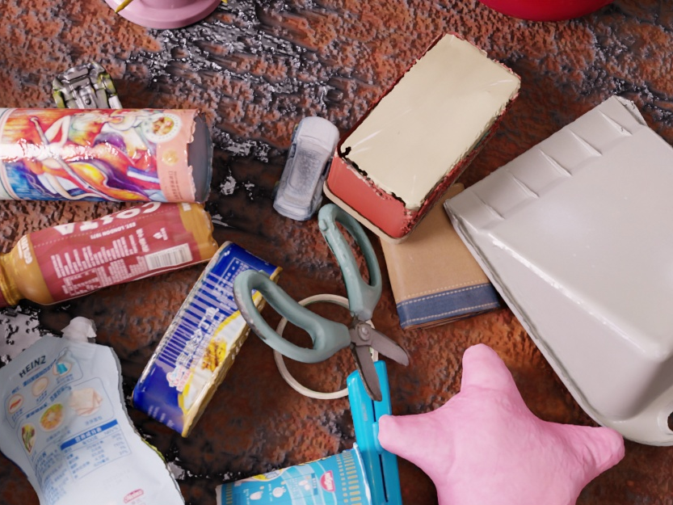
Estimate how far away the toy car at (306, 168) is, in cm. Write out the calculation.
Opposite edges: (321, 117), (290, 219)
Actual size across the line of sight ≈ 8.9 cm
Size in the image = sqrt((321 - 290)^2 + (219 - 117)^2) = 107 px
Focal length ≈ 740 px
Distance from the camera = focal length * actual size / size in the image = 740 * 8.9 / 107 = 61.6 cm
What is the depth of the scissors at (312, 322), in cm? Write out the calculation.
Opposite edges: (329, 204), (380, 400)
Actual size across the line of sight ≈ 15.4 cm
Size in the image = sqrt((380 - 329)^2 + (400 - 204)^2) = 203 px
Distance from the camera = focal length * actual size / size in the image = 740 * 15.4 / 203 = 56.1 cm
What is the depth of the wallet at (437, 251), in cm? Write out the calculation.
Opposite edges: (450, 187), (490, 311)
Actual size across the line of sight ≈ 11.0 cm
Size in the image = sqrt((490 - 450)^2 + (311 - 187)^2) = 130 px
Distance from the camera = focal length * actual size / size in the image = 740 * 11.0 / 130 = 62.6 cm
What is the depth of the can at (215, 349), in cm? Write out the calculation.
Opposite edges: (254, 255), (157, 420)
Actual size across the line of sight ≈ 14.6 cm
Size in the image = sqrt((254 - 157)^2 + (420 - 255)^2) = 191 px
Distance from the camera = focal length * actual size / size in the image = 740 * 14.6 / 191 = 56.6 cm
